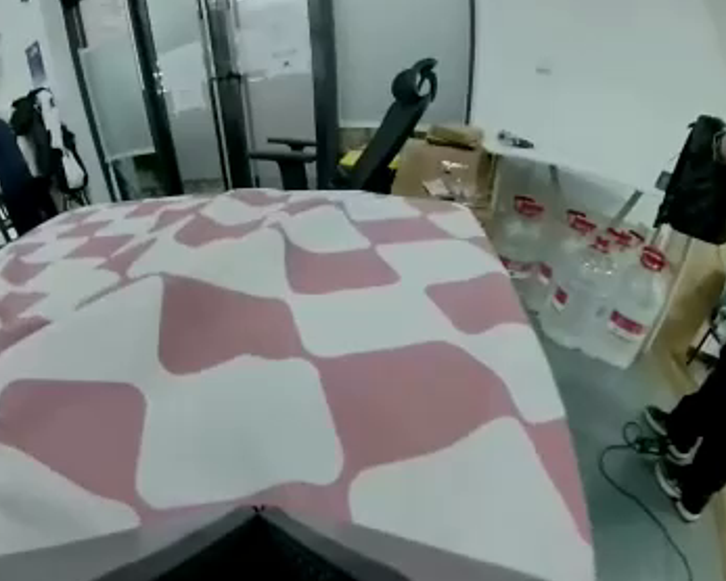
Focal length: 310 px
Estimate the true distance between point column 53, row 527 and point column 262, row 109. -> 287.2 centimeters
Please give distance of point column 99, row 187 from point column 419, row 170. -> 331.8 centimeters
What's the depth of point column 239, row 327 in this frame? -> 17.6 centimeters
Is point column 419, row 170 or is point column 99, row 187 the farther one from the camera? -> point column 99, row 187
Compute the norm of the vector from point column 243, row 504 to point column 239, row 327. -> 10.4 centimeters
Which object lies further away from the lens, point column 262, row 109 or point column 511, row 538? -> point column 262, row 109
